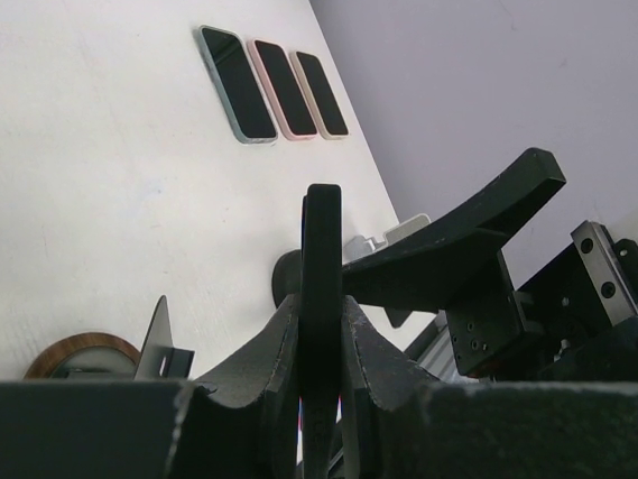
The distance between the camera and the spot at (292,426) comes out to four inches.
For the spot at (131,99) versus the spot at (397,304), closer to the camera is the spot at (397,304).
From the lens, the spot at (77,319) is about thirteen inches away.
Comparing the spot at (574,238) and the spot at (222,130), the smaller distance from the camera belongs to the spot at (574,238).
